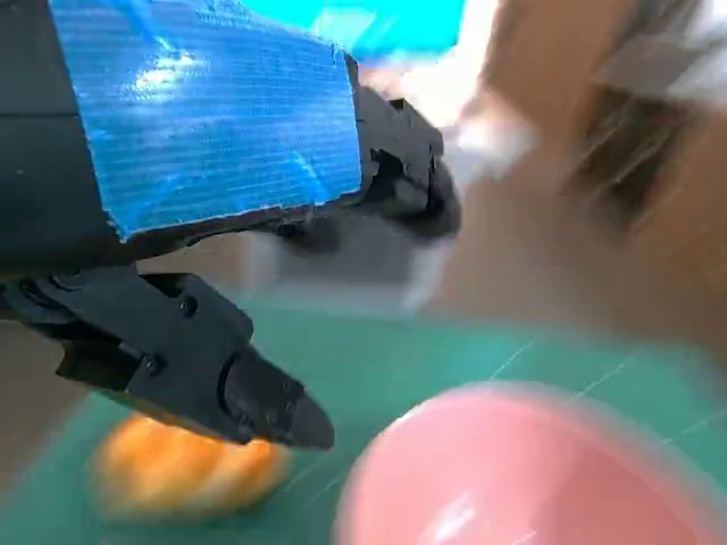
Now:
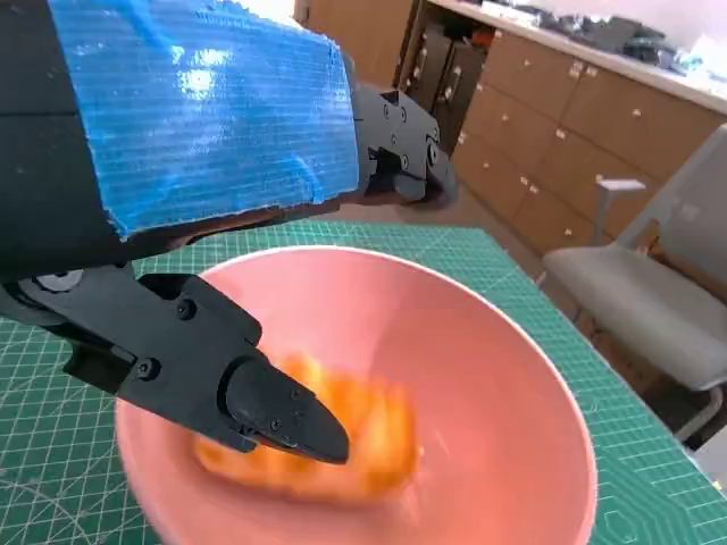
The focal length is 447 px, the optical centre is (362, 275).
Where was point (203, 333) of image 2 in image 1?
on the gripper
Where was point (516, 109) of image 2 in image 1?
[717, 191]
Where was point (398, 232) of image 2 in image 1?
[570, 356]
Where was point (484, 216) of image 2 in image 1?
[668, 307]
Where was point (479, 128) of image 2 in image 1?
[667, 210]
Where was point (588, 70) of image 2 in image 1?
out of view
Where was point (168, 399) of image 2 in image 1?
on the gripper
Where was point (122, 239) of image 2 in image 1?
on the gripper
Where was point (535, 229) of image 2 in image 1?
out of view
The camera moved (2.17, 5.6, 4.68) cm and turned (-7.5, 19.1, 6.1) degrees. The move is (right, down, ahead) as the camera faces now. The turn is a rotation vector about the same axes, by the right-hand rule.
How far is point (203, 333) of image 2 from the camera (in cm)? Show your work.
Same point in image 1: it moves with the camera, so can't triangulate
Depth by eye ≈ 8.5 cm
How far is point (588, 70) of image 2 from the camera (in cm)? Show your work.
Same point in image 1: out of view, so can't triangulate
Depth by eye ≈ 187.2 cm
